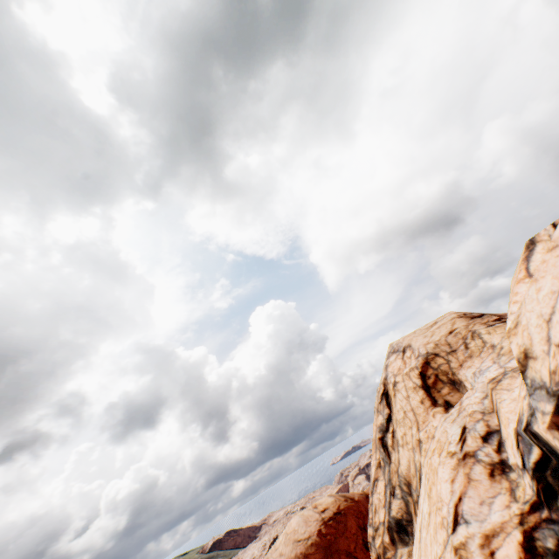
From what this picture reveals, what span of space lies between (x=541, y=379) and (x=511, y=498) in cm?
360

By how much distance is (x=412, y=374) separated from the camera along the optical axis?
45.3ft

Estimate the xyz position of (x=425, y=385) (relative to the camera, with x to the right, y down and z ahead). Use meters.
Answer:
(6.86, 4.97, 13.10)

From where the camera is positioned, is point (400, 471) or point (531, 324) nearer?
point (531, 324)

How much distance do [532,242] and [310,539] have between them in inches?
877

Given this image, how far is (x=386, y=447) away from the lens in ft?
50.3

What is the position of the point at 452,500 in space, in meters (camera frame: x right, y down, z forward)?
(5.03, 6.42, 8.10)

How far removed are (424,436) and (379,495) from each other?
5.85 m

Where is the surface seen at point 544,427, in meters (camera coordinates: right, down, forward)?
(5.79, 3.23, 6.11)

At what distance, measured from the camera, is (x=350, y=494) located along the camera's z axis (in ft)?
72.0

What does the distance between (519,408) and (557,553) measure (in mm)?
2913

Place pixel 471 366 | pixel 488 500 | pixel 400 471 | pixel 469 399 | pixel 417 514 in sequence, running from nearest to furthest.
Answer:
pixel 488 500 → pixel 469 399 → pixel 471 366 → pixel 417 514 → pixel 400 471

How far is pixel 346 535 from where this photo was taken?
18.8m

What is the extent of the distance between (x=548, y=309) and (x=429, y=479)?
8601 mm

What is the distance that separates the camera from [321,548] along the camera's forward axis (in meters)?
18.2

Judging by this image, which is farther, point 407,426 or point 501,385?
point 407,426

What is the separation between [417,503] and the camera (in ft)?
40.5

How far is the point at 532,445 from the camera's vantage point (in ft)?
23.0

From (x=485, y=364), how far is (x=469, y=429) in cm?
262

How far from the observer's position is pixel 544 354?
19.3ft

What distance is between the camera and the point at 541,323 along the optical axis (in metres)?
5.91

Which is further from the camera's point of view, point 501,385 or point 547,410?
point 501,385

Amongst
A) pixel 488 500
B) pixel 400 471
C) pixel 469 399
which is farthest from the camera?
pixel 400 471
